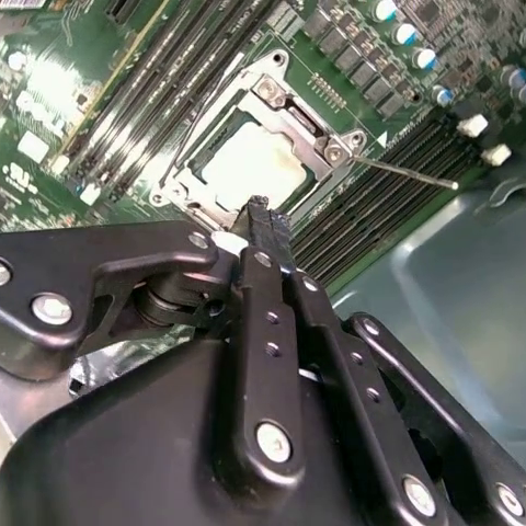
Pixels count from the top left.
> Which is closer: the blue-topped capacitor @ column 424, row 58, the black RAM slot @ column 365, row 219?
That's the blue-topped capacitor.
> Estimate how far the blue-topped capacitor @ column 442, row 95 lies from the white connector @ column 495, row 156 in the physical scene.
Estimated: 4cm.
